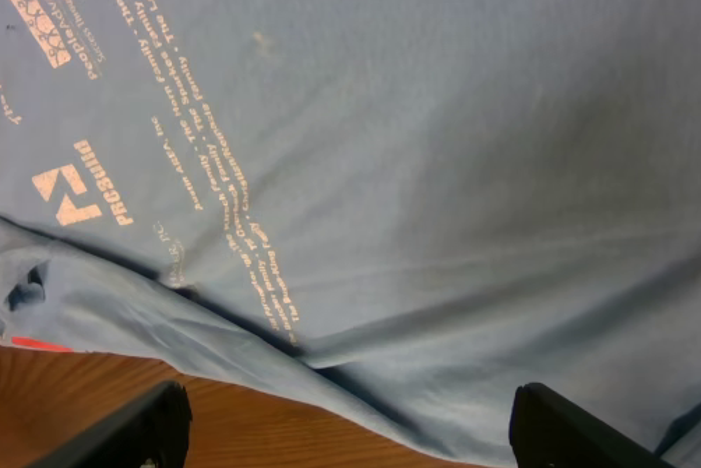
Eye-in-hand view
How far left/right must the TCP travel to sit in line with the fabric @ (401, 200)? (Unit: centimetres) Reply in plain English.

The off-center distance of the fabric @ (401, 200) from the gripper centerline is 2.4 cm to the right.

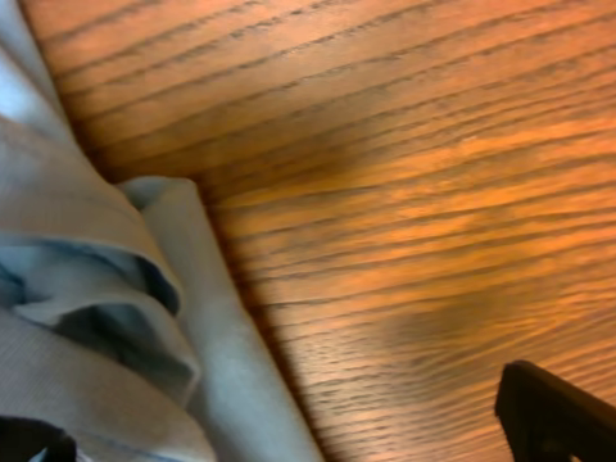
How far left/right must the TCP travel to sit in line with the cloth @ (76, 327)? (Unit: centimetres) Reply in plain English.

The off-center distance of the cloth @ (76, 327) from the gripper centerline is 6.7 cm to the left.

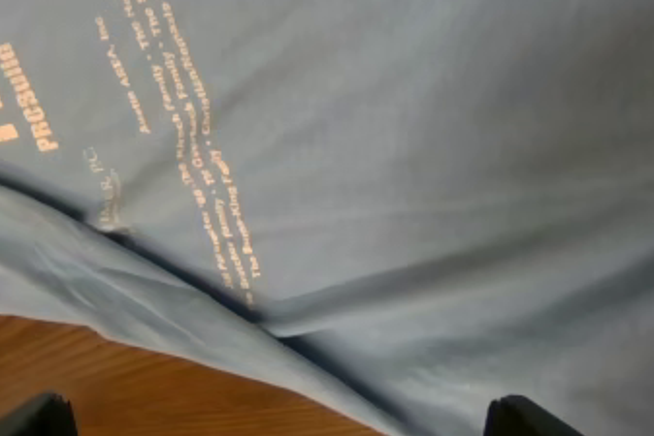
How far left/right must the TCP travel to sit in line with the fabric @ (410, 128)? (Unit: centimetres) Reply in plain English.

The off-center distance of the fabric @ (410, 128) from the gripper centerline is 5.1 cm to the right.

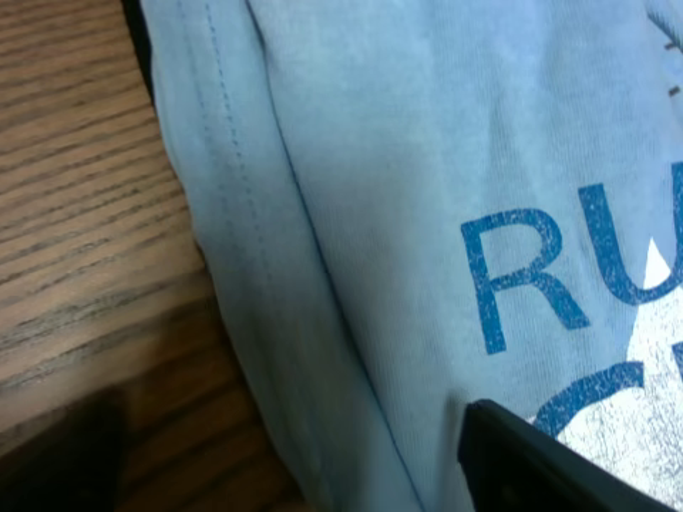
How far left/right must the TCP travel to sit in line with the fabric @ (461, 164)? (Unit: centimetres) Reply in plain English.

The off-center distance of the fabric @ (461, 164) from the gripper centerline is 4.1 cm to the right.

